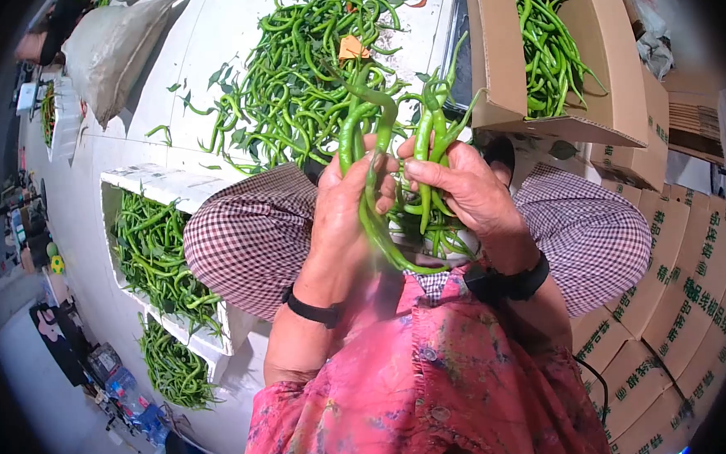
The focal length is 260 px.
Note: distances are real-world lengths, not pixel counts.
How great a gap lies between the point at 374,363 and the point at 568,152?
29.73 inches

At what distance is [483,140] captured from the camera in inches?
22.48

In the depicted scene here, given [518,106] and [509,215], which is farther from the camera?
[518,106]

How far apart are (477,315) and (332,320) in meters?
0.165

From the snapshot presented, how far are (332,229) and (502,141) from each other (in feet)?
1.799

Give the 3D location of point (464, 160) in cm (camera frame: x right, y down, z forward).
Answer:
(10.2, -6.6, 23.7)

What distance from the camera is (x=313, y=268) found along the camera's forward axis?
252 mm

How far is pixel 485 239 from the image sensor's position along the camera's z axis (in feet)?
0.867

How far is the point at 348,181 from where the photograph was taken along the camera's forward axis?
234 millimetres

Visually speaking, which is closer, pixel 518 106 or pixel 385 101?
pixel 385 101

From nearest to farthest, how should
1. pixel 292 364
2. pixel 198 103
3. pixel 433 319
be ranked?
pixel 433 319 < pixel 292 364 < pixel 198 103

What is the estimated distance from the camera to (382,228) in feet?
0.897

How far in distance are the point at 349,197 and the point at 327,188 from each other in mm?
34

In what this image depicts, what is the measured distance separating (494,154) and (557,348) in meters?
0.494

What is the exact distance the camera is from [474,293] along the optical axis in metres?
0.297

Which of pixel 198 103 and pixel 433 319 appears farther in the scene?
pixel 198 103

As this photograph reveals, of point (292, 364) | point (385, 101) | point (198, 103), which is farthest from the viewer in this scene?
point (198, 103)

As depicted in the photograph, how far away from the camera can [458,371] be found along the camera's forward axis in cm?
20.0

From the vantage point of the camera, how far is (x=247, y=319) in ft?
2.141

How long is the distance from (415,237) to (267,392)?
50.0cm

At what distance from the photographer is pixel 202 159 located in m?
0.669

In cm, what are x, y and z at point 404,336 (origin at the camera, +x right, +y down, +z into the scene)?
(4.3, 11.5, 24.8)

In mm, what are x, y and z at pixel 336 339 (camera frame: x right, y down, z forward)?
(-42, 177, 375)
